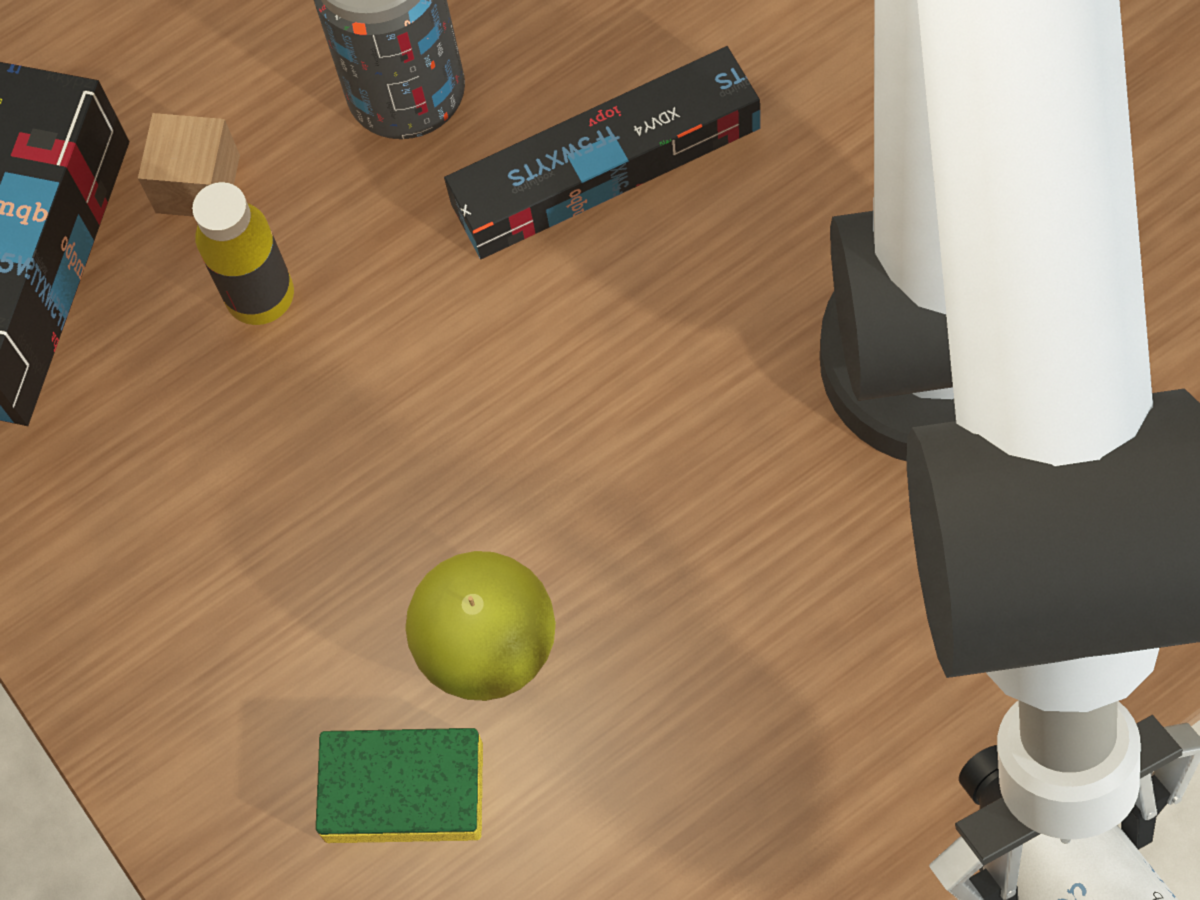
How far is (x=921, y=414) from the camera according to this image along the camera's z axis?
53.04 inches

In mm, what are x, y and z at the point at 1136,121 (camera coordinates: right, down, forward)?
(323, -198, 1447)

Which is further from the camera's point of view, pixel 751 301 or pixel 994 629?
pixel 751 301

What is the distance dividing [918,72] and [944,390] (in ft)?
0.872

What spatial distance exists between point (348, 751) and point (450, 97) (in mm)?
410

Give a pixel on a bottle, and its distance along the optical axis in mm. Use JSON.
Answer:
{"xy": [241, 255], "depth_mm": 1359}

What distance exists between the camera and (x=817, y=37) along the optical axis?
4.867 feet

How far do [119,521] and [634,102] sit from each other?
0.392 metres

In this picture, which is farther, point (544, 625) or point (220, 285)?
point (220, 285)

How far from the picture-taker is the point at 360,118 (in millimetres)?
1465

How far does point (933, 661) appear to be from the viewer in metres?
1.329

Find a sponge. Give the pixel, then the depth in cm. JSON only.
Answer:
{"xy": [399, 785], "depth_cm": 129.5}

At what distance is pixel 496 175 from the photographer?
4.661 feet

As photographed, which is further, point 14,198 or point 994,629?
point 14,198

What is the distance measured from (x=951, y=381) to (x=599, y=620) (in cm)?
23.8

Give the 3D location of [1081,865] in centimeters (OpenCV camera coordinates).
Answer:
(22.7, 19.6, 113.0)

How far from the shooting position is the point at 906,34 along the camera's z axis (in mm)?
1105

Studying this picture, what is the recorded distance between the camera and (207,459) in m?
1.405

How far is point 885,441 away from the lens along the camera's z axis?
1356 millimetres
